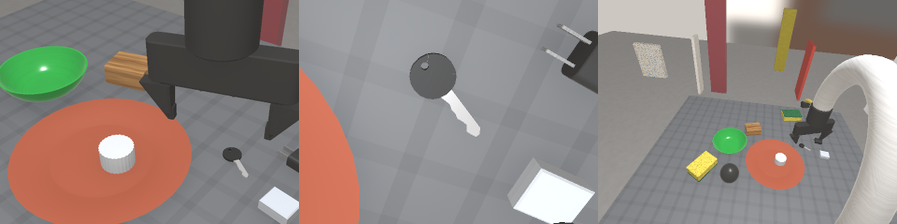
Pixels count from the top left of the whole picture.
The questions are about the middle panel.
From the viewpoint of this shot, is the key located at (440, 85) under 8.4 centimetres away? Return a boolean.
False
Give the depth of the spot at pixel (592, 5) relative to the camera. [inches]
7.0 inches.
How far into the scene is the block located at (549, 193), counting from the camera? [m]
0.198 metres.
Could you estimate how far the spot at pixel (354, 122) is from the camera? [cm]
18.6 centimetres.
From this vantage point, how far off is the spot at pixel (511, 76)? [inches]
7.3 inches.
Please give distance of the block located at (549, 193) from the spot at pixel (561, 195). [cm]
0.8 centimetres.
